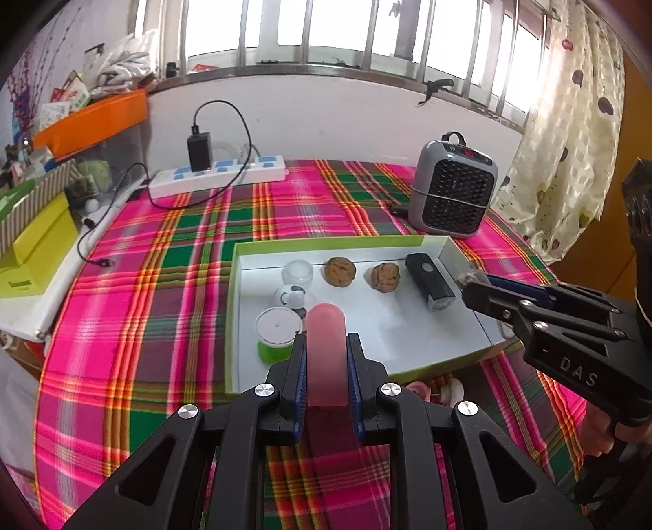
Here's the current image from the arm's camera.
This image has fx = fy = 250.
Question: Which is nearer to us in this shot, the point at x=468, y=391 or the point at x=181, y=142?
1) the point at x=468, y=391
2) the point at x=181, y=142
Answer: 1)

Question: Say the depth of the point at x=136, y=403.
1) 0.6 in
2) 1.2 in
3) 5.4 in
4) 2.6 in
Answer: 3)

Question: What distance separates the point at x=170, y=407 from the camera?
1) 5.7 in
2) 12.4 in
Answer: 1)

Question: How far away does the point at x=415, y=418 sit from the point where this was shot?
1) 2.4 in
2) 1.5 in
Answer: 1)

Question: At what distance from the camera does the point at x=164, y=126 appear?
1) 26.1 in
2) 16.4 in
Answer: 2)

Question: Can you tell how far the point at x=297, y=147 is from the camera?
1) 2.5 in
2) 20.6 in
3) 5.0 in
4) 10.2 in
Answer: 2)

Question: Estimate, in the real 3D scene, the distance from the point at x=136, y=403 to the point at x=181, y=142.
1) 22.1 in
2) 10.3 in
3) 15.1 in
Answer: 1)

